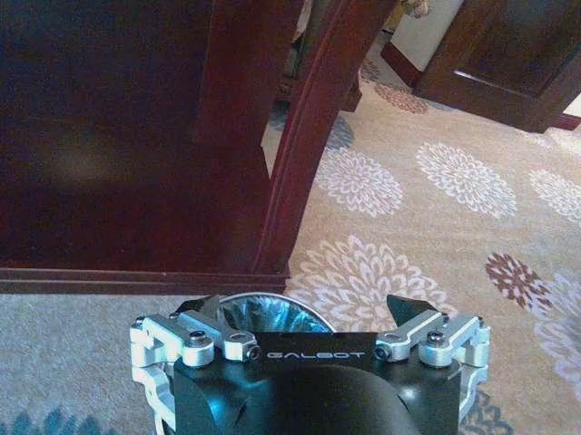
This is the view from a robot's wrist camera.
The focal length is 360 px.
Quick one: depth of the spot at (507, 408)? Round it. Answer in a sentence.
The camera sees the spot at (507, 408) at a depth of 29 in.

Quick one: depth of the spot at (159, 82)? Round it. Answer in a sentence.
The camera sees the spot at (159, 82) at a depth of 31 in.

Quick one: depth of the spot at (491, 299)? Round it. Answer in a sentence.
The camera sees the spot at (491, 299) at a depth of 38 in.

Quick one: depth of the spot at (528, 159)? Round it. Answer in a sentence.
The camera sees the spot at (528, 159) at a depth of 69 in.

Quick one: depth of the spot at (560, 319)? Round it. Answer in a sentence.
The camera sees the spot at (560, 319) at a depth of 39 in.

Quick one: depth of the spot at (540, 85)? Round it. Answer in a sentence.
The camera sees the spot at (540, 85) at a depth of 73 in.

